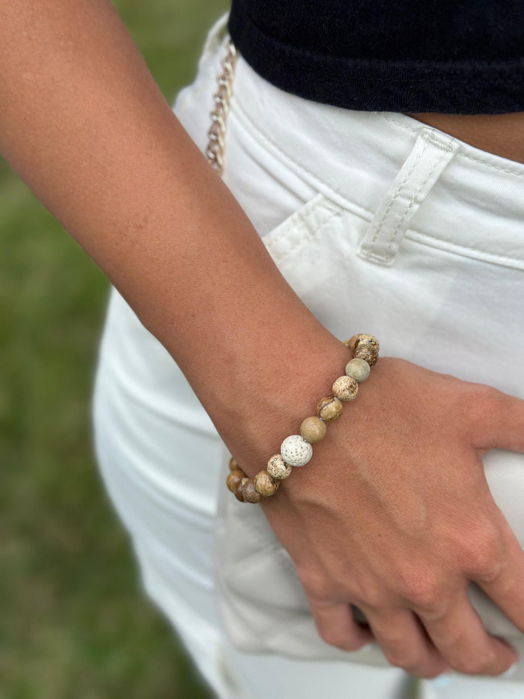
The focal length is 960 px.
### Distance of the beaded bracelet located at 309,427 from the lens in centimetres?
33.8

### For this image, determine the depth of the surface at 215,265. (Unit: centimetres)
34.5

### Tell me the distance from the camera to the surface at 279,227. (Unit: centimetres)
37.2

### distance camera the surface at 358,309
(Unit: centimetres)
37.6

